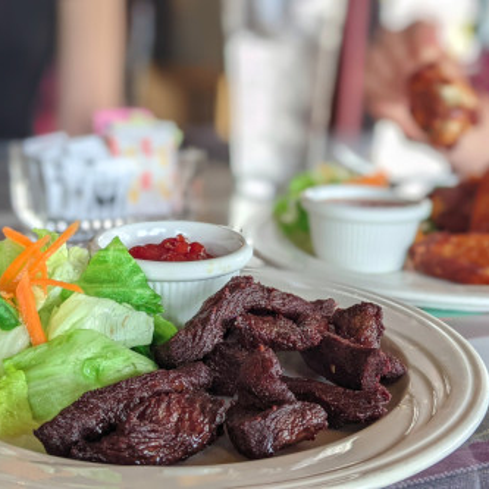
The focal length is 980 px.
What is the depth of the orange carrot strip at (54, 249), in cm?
41.1
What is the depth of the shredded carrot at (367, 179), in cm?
66.8
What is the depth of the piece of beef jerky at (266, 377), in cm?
37.1
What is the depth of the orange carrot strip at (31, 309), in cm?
39.6
